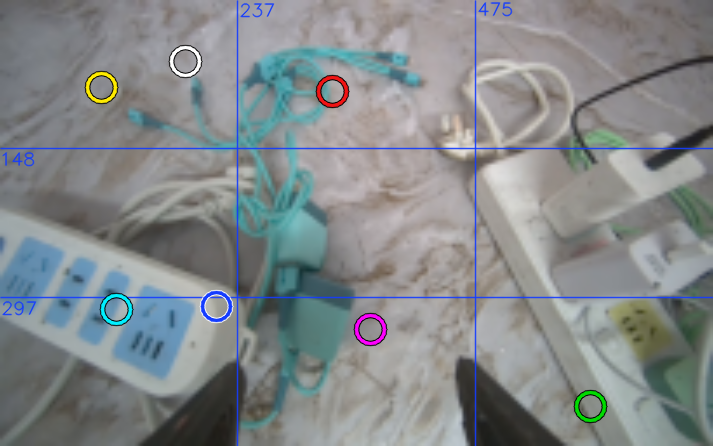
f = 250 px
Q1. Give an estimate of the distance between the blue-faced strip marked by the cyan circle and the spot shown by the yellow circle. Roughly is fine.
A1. As the crow flies, the blue-faced strip marked by the cyan circle to the spot shown by the yellow circle is 22 cm.

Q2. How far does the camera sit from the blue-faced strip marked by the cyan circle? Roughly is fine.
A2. The distance between the lens and the blue-faced strip marked by the cyan circle is 13 cm.

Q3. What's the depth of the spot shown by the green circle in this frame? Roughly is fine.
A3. Looking through the camera, the spot shown by the green circle is about 18 cm away.

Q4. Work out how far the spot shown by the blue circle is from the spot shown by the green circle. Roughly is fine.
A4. Between the spot shown by the blue circle and the spot shown by the green circle, the distance is 26 cm.

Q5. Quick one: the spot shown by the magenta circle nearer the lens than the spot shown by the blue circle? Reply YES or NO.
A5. NO.

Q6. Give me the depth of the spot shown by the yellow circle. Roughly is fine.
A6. The distance between the lens and the spot shown by the yellow circle is 23 cm.

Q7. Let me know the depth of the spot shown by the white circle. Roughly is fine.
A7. The camera's distance to the spot shown by the white circle comes out to 25 cm.

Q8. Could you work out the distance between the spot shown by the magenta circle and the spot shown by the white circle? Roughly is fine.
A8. The vector from the spot shown by the magenta circle to the spot shown by the white circle has a length of 30 cm.

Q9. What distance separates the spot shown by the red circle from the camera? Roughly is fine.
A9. Seen from the camera, the spot shown by the red circle lies at a depth of 25 cm.

